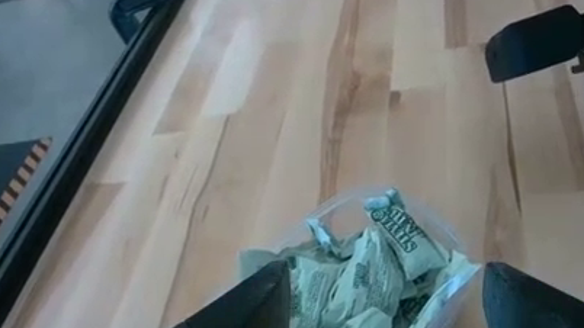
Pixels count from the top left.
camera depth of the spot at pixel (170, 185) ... 389 mm.
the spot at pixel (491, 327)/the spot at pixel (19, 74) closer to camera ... The spot at pixel (491, 327).
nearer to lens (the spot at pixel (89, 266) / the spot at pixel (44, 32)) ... The spot at pixel (89, 266).
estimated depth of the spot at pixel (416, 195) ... 299 mm.
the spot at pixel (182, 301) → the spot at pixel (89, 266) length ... 94 mm.
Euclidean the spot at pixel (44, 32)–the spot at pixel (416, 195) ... 3142 mm.
